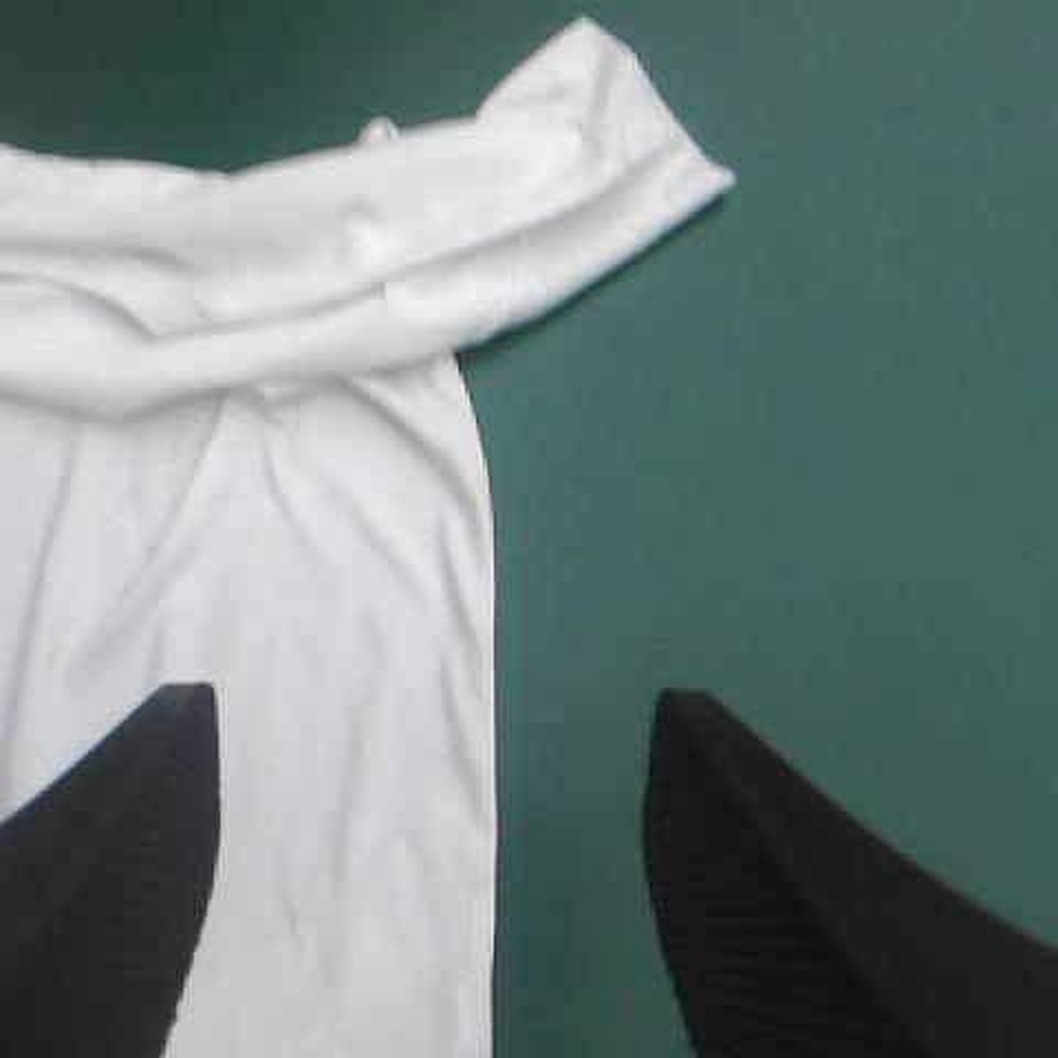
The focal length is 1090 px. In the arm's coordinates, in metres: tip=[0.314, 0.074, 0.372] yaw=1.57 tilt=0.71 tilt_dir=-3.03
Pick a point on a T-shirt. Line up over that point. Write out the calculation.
T-shirt: at (82, 435)
Spot straight below the gripper: (494, 838)
Gap right in the image ≈ -0.170 m
Gap up in the image ≈ 0.158 m
Image right, in the arm's axes = (cos(yaw), sin(yaw)) = (cos(1.57), sin(1.57)) = (0.001, 1.000)
Image up, in the arm's axes = (-sin(yaw), cos(yaw)) = (-1.000, 0.001)
Move = gap right × image right + gap up × image up = -0.170 × (0.001, 1.000) + 0.158 × (-1.000, 0.001) = (-0.158, -0.170) m
Goal = tip + move = (0.314, 0.074) + (-0.158, -0.170) = (0.156, -0.096) m
Length of the move = √((-0.158)² + (-0.170)²) = 0.232 m
Lined up already (within 0.02 m)? 0.232 ≥ 0.02, so no
